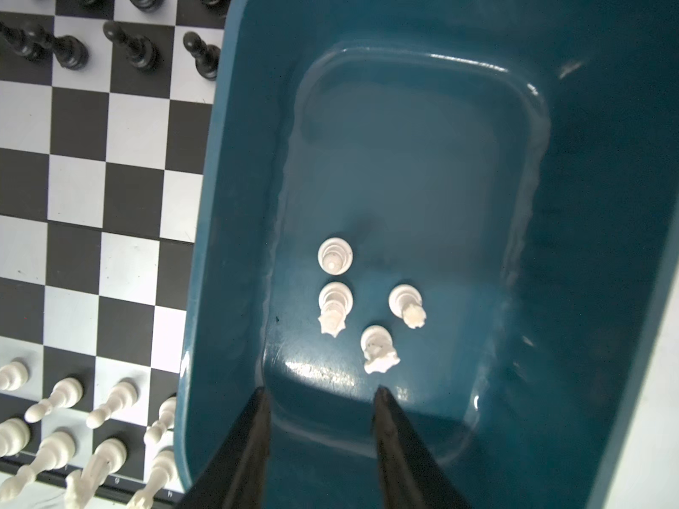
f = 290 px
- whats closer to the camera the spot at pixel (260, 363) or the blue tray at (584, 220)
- the blue tray at (584, 220)
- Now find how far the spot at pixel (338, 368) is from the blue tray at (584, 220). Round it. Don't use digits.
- six inches
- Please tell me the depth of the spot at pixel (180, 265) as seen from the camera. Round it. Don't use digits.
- six inches
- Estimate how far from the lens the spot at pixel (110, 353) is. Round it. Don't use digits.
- six inches
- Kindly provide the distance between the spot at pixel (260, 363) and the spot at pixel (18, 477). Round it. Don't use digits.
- five inches
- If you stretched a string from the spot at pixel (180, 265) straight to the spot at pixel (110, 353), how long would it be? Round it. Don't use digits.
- three inches
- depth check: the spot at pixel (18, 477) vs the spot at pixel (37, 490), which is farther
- the spot at pixel (37, 490)
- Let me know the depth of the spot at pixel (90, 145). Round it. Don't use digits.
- six inches
